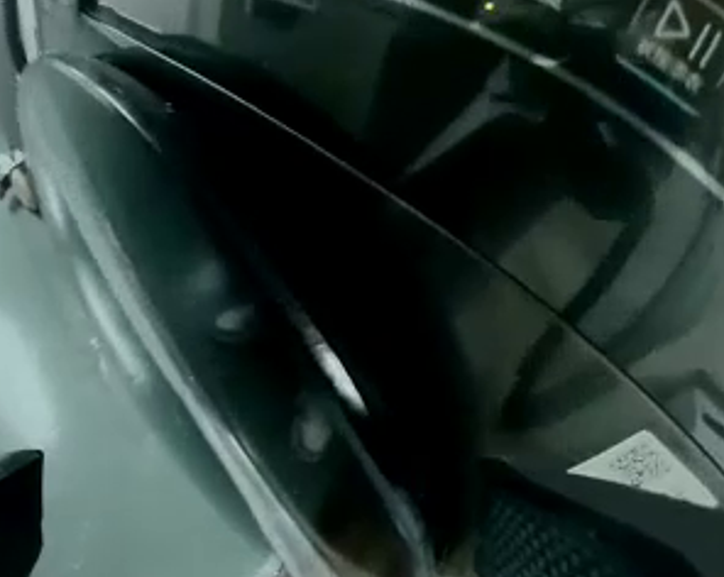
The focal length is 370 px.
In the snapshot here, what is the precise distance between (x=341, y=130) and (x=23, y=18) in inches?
29.04

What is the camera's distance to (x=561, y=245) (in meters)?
0.076

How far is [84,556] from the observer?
43.4 centimetres

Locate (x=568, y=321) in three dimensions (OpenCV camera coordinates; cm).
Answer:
(4.7, 0.7, 8.3)

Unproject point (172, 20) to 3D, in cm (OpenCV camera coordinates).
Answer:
(-6.2, -9.9, 10.2)

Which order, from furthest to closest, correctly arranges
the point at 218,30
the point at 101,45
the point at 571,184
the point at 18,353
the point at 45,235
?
the point at 45,235
the point at 18,353
the point at 101,45
the point at 218,30
the point at 571,184

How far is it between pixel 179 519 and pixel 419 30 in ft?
2.471

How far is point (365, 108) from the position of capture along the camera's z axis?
0.279 ft

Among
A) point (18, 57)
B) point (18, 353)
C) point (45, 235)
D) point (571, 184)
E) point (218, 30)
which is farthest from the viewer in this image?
point (45, 235)

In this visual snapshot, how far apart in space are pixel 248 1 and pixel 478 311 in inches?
4.12

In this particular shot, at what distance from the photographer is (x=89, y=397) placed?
1.972ft

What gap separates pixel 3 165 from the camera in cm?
73.5

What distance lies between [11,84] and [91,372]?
66.2 cm

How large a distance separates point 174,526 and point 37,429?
13.50 inches

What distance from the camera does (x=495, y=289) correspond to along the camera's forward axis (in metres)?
0.091

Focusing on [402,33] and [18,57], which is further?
[18,57]

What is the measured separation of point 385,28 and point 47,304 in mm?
966

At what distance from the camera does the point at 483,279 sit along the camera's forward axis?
0.302ft

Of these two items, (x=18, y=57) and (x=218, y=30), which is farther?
(x=18, y=57)

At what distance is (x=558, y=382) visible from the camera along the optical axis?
92 mm

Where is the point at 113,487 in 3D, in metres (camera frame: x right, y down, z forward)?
(-0.437, 0.384, 0.527)

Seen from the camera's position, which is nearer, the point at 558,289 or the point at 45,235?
the point at 558,289

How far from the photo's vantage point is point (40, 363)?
1.930 ft
